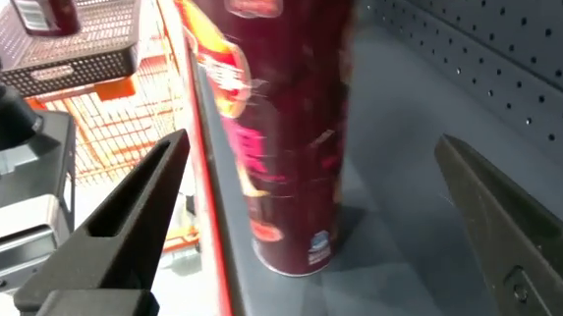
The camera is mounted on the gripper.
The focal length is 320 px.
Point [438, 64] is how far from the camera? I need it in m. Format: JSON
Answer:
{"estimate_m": 0.403}
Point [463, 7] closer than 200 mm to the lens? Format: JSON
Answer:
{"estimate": false}
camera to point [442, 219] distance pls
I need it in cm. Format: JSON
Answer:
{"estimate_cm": 26.3}
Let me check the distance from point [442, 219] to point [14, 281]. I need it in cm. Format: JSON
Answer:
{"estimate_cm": 46.2}
